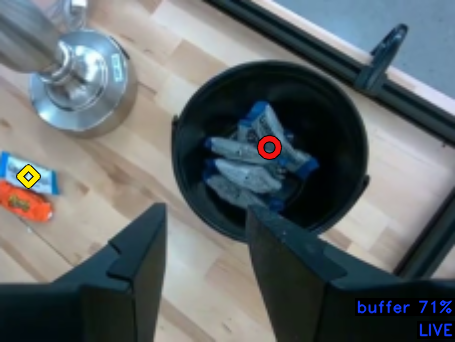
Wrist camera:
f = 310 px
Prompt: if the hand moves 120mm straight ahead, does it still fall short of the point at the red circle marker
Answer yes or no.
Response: yes

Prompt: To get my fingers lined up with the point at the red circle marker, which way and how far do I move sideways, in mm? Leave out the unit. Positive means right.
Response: +75

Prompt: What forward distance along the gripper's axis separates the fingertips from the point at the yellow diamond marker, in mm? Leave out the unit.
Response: 254

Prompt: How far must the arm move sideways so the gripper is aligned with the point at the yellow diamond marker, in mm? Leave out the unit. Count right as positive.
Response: -203

